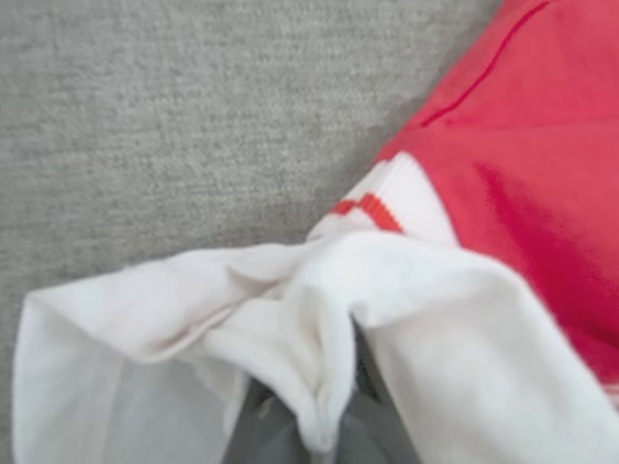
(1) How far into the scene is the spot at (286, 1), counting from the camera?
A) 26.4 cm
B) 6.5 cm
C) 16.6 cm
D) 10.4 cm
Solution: D
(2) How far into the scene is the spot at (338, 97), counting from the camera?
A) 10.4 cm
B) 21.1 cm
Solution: A
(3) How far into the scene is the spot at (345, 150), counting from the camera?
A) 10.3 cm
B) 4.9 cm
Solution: A
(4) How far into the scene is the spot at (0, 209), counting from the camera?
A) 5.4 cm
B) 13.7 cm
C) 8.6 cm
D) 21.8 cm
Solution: C
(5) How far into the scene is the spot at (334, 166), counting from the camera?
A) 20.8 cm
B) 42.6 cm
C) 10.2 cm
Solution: C
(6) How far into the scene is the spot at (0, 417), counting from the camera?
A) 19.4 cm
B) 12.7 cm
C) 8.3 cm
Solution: C
